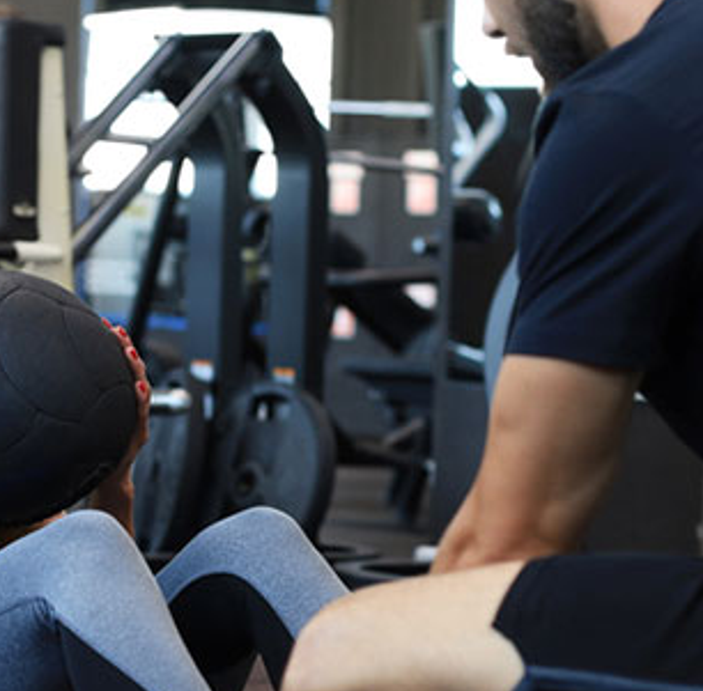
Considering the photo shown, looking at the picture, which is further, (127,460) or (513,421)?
(127,460)

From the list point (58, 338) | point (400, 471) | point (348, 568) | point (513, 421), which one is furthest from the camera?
point (400, 471)

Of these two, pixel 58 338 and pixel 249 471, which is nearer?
pixel 58 338

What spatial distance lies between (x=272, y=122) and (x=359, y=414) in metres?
4.97

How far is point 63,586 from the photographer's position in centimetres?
177

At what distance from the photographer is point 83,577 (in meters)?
1.77

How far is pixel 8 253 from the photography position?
458 cm

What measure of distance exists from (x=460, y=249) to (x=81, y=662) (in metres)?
3.62

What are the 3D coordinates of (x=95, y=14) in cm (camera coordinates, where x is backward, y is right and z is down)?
(-1139, -141, -182)

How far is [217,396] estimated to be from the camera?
17.0 ft

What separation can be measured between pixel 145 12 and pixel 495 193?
5645mm

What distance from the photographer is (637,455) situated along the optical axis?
4754 mm

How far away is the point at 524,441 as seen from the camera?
145cm

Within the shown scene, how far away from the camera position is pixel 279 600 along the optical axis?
1896 millimetres

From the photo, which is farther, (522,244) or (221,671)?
(221,671)

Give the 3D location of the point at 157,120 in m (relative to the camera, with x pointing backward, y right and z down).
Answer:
(-9.40, -0.88, -1.02)

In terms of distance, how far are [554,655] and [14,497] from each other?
66cm

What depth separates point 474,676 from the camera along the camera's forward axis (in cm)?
145

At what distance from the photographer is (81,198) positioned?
825cm

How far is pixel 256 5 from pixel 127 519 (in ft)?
29.8

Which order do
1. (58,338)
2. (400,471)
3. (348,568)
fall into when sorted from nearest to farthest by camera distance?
(58,338), (348,568), (400,471)

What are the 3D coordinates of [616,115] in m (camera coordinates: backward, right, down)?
(-1.41, 0.18, -0.15)

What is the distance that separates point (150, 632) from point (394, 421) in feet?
20.8
